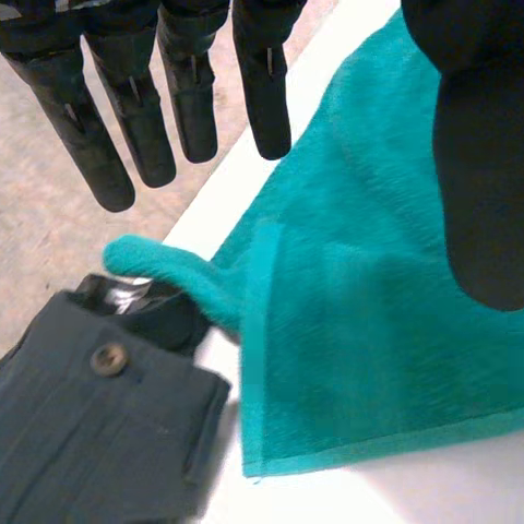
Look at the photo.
The button at (108, 360) appears at a camera distance of 9.1 inches.
The button at (108, 360) is roughly 0.8 inches across.
